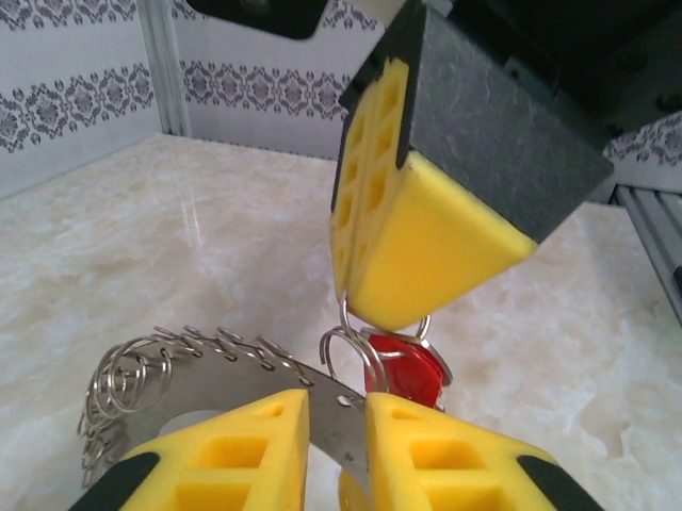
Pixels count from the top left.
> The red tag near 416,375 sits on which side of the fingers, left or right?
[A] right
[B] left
A
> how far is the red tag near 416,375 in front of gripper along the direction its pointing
0.013 m
